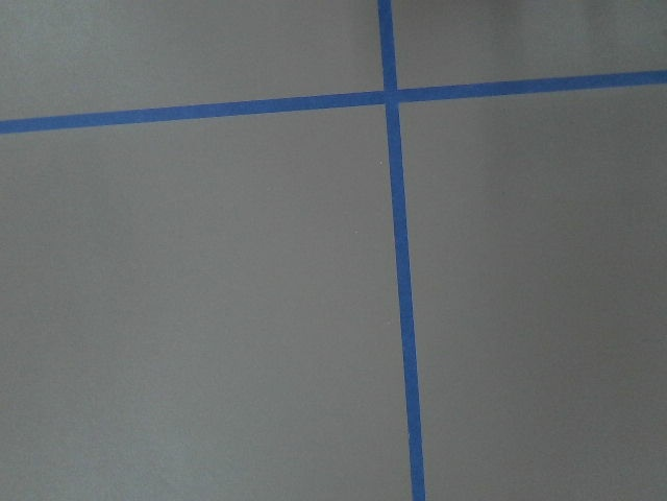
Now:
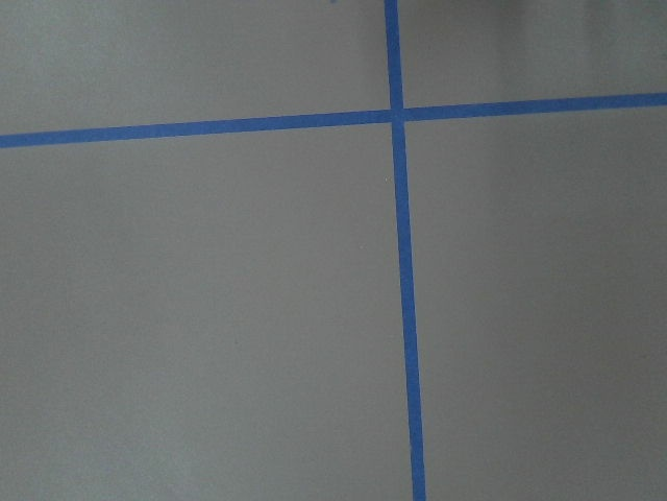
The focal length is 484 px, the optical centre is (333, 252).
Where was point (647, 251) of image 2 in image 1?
[648, 232]
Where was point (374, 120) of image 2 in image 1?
[368, 102]
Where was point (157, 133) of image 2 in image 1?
[145, 118]
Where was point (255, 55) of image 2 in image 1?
[244, 37]
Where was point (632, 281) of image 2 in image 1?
[632, 263]
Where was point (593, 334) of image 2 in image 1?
[594, 318]
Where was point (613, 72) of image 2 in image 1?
[612, 49]
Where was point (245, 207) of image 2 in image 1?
[236, 193]
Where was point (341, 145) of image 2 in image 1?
[334, 128]
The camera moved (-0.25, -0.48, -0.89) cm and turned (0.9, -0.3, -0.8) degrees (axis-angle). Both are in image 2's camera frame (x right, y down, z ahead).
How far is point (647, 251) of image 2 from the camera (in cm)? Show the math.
Same point in image 1: (648, 232)
Lens distortion: small
Without the rotation = (648, 232) rotated by (-0.9, 0.3, 0.8) degrees = (652, 244)
Disparity in y = 244 − 251 = -7 px, too small to triangulate
Depth by eye ≈ 37.1 cm
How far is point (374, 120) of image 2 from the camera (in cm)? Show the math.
Same point in image 1: (368, 102)
Lens distortion: small
Without the rotation = (368, 102) rotated by (-0.9, 0.3, 0.8) degrees = (372, 111)
Disparity in y = 111 − 120 = -9 px, too small to triangulate
Depth by eye ≈ 37.4 cm
